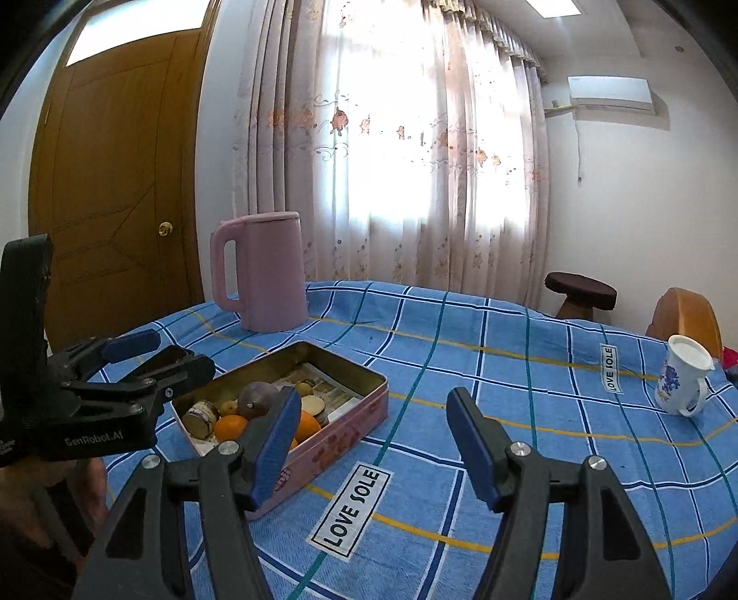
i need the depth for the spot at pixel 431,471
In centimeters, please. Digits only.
22.7

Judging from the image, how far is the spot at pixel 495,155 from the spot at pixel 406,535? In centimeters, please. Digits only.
203.5

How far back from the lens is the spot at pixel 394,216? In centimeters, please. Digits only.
131.6

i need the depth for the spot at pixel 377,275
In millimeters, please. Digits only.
1386

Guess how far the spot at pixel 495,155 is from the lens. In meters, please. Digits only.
1.548

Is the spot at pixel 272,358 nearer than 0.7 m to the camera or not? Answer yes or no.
yes

